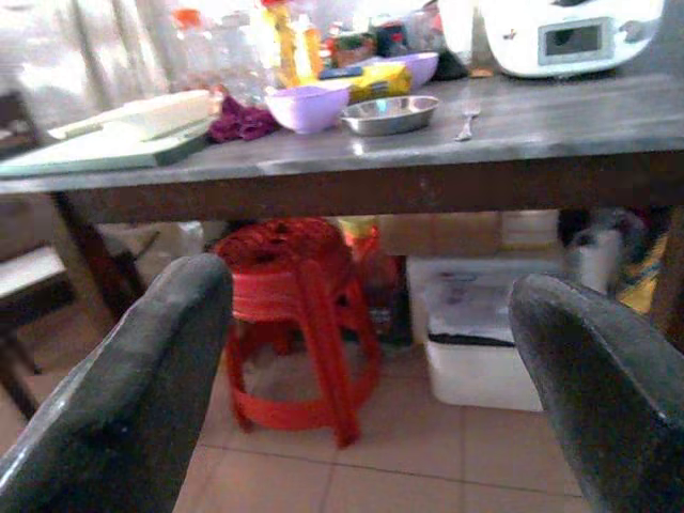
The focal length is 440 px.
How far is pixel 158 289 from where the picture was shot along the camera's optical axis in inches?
3.15

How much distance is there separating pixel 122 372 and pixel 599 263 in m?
1.074

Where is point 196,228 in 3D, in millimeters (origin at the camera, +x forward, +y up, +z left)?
(1225, 80, 420)

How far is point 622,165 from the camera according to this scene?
0.493 m

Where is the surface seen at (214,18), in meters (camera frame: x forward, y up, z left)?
(1.141, 0.632, 0.345)

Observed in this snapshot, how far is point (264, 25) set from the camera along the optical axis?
108.3 centimetres

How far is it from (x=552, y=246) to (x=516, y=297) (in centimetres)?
108.7

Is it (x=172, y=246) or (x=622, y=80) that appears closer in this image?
(x=622, y=80)

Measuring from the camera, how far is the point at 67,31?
1267 millimetres

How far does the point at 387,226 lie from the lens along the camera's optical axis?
112.4 cm

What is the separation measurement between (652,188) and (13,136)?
1.562 meters

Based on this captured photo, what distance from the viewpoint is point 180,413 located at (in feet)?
0.235

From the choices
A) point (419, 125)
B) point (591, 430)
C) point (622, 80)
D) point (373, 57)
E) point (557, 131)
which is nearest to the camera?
point (591, 430)

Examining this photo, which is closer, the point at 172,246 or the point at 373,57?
the point at 373,57

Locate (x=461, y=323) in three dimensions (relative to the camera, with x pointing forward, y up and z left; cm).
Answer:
(96.1, -14.9, -25.9)

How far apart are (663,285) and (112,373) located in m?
0.717

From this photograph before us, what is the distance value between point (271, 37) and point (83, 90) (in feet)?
2.193

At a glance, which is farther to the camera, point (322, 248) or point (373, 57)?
point (373, 57)

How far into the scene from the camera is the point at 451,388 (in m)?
1.063

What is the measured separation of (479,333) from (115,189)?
75.7 cm

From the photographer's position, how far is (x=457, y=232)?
108.7 cm

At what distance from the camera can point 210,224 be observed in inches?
48.49

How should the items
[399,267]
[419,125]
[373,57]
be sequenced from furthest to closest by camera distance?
[399,267]
[373,57]
[419,125]
